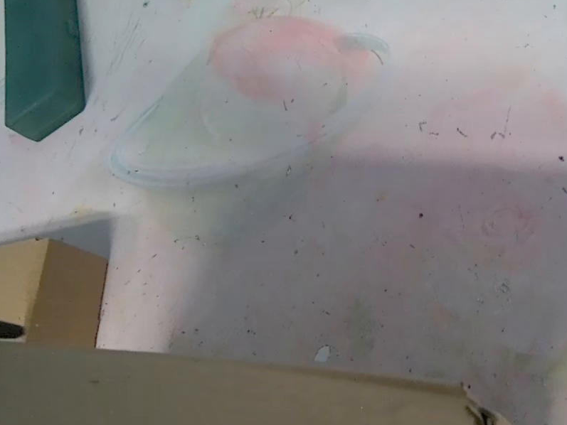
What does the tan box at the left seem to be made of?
It seems to be made of cardboard.
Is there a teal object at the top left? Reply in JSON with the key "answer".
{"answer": "yes"}
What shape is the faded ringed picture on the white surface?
It is a round ball with a long oval ring around it, like a ringed planet.
Which is the more faraway one, the spot at pixel (114, 13) or the spot at pixel (469, 200)?
the spot at pixel (114, 13)
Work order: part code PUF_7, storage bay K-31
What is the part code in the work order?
PUF_7
Could you estimate how far the spot at pixel (44, 52) is from the camera in mm?
582 mm
Depth of the spot at pixel (48, 210) from the viewer in mm?
544 mm
